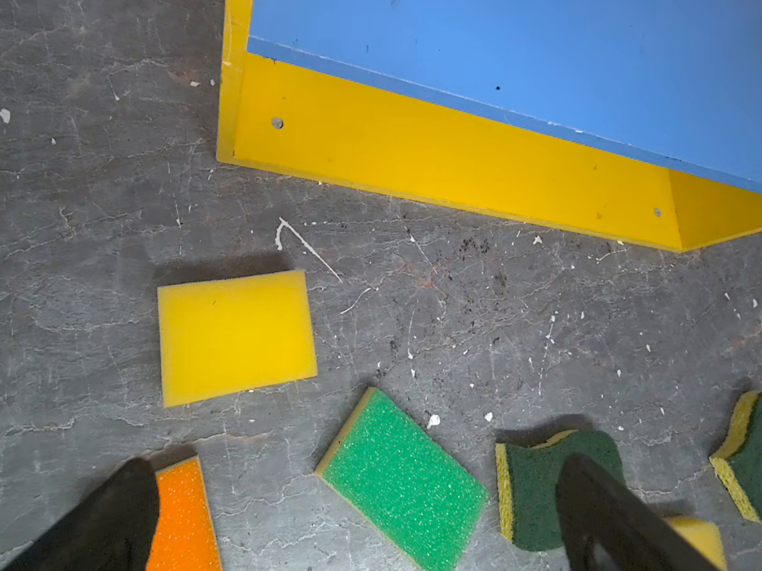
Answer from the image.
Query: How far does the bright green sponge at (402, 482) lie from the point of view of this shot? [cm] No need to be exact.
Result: Maybe 31 cm.
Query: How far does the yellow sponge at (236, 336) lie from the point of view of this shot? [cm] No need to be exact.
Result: Maybe 29 cm.
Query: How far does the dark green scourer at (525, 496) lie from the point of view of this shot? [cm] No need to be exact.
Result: Maybe 33 cm.
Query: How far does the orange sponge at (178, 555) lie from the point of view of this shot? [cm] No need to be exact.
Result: Maybe 25 cm.
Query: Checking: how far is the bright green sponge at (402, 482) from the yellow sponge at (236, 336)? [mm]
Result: Roughly 152 mm in a straight line.
